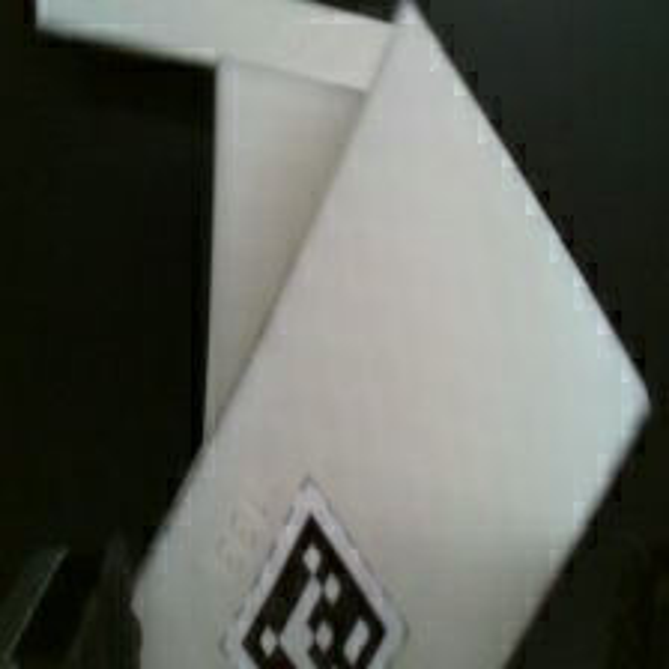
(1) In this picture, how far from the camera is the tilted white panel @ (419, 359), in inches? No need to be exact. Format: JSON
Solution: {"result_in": 3}
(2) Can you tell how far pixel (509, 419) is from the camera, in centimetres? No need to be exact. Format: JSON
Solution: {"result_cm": 9}
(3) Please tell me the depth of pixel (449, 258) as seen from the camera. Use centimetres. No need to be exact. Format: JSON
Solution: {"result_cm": 8}
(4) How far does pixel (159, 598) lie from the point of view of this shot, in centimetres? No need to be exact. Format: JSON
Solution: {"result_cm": 9}
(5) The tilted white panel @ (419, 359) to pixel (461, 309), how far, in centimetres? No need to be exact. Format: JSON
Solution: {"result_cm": 1}
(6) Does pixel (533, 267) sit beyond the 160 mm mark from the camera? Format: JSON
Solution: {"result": false}
